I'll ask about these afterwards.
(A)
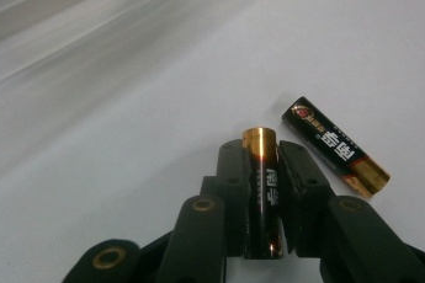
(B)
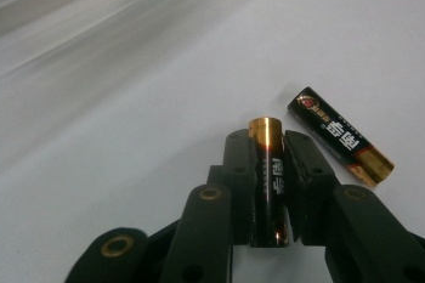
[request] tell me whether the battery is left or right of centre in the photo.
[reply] Right
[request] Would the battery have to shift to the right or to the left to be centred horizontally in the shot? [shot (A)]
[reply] Left
